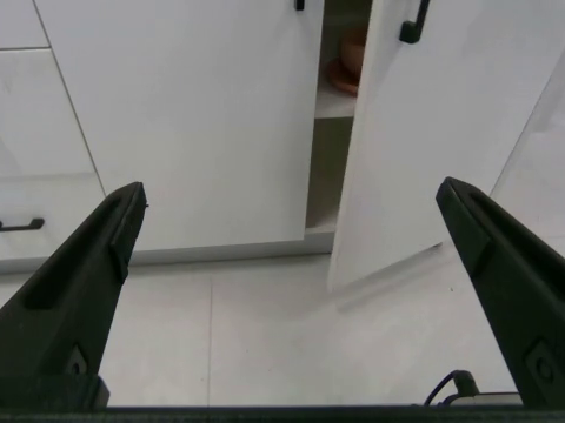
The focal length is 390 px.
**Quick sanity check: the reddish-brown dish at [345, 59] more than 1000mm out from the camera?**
Nope.

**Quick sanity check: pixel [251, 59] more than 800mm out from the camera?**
Nope.

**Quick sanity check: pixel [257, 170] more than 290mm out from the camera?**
Yep.

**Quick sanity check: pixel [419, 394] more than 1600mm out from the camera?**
Nope.

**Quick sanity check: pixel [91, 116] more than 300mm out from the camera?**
Yep.

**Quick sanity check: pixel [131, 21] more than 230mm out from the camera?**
Yep.

